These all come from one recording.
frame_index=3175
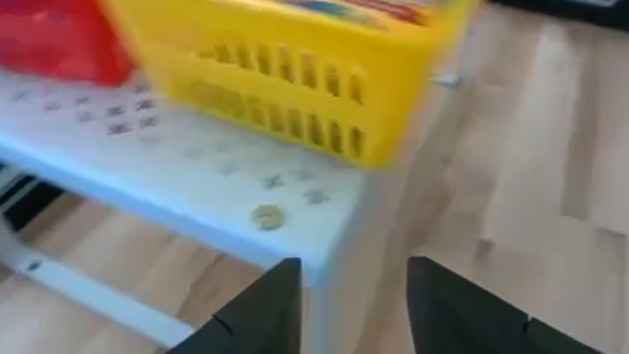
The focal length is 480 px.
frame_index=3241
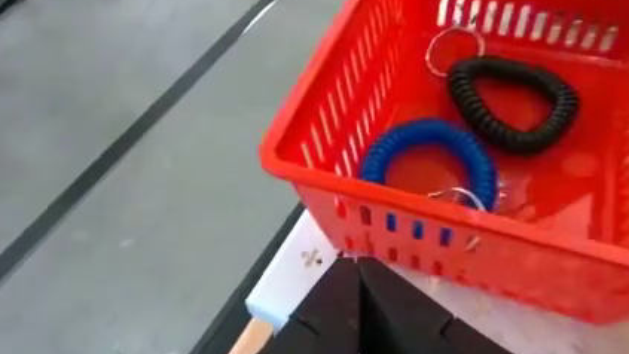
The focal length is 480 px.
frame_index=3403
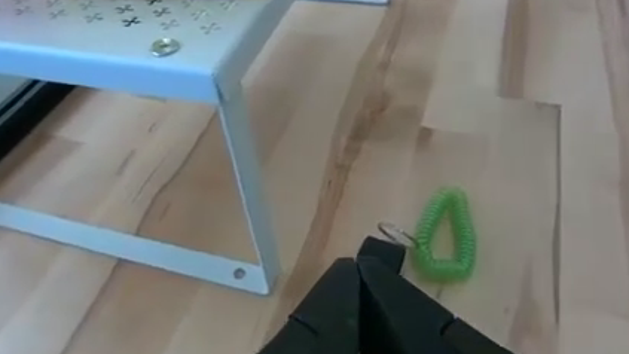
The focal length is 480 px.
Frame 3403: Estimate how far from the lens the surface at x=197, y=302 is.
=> 24.6 cm
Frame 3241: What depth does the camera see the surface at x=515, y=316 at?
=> 14.3 cm
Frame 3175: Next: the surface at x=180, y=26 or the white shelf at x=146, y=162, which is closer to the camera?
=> the surface at x=180, y=26
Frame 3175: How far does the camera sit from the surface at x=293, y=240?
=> 14.1 cm
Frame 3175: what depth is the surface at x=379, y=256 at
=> 30.2 cm
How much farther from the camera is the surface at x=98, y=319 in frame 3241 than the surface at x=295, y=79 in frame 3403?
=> 84.5 cm
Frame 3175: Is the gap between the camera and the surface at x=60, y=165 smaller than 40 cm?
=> yes
